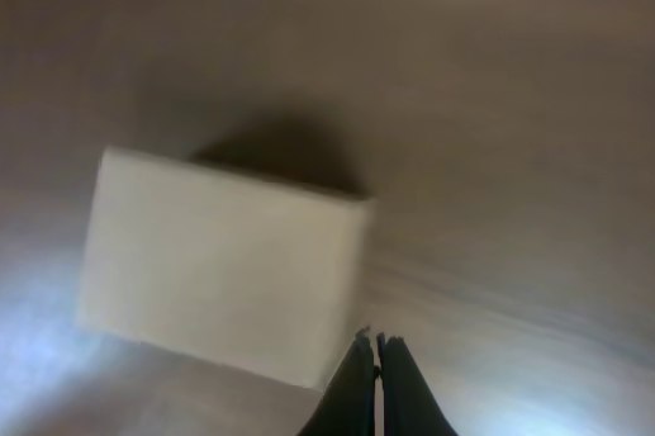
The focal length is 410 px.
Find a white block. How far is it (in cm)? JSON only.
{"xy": [219, 273], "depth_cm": 28.9}
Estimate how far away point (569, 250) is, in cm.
36.2
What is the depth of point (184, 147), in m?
0.400
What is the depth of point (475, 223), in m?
0.371
